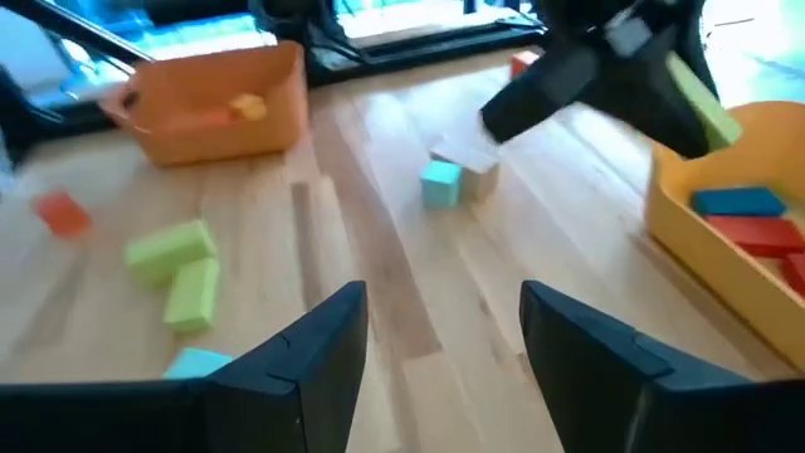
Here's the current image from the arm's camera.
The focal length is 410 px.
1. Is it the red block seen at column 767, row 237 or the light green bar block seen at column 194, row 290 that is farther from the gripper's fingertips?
red block
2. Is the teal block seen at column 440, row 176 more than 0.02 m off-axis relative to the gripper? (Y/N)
Y.
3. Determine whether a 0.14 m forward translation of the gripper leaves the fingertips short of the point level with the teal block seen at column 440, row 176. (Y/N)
Y.
